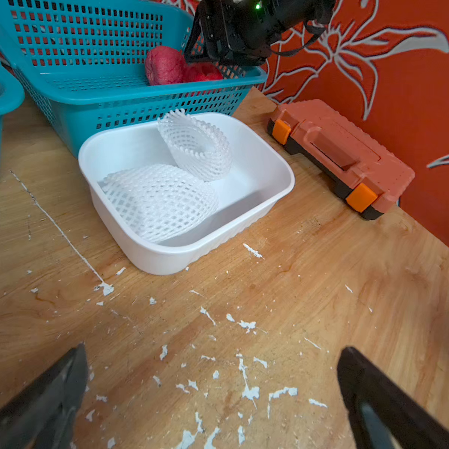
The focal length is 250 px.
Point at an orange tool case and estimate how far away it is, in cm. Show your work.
Pixel: (371, 176)
Edge pixels: (281, 104), (396, 201)
Span in pixels = sqrt((396 - 281)^2 + (201 - 104)^2) = 150 px
Actual span ≈ 26.0 cm
Distance = focal length * actual span / span in pixels = 250 * 26.0 / 150 = 43.3 cm
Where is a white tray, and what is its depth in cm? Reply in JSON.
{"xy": [259, 181], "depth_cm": 38.8}
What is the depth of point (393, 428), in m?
0.067
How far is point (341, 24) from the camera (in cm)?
56.3
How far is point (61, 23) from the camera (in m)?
0.383
